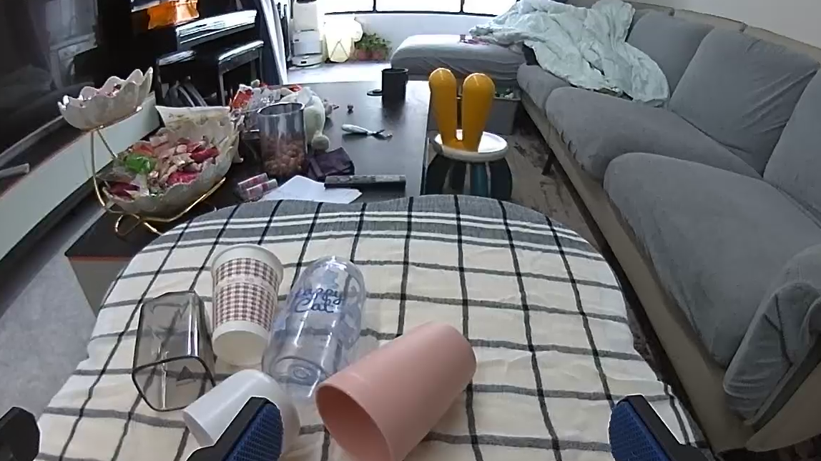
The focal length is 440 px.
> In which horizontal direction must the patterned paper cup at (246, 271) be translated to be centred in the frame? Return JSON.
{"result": "right"}
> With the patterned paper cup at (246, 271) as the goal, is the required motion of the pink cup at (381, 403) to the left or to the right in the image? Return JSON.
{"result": "left"}
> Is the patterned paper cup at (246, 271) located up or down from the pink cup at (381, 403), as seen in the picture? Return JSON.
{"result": "up"}
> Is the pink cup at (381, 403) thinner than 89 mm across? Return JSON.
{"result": true}
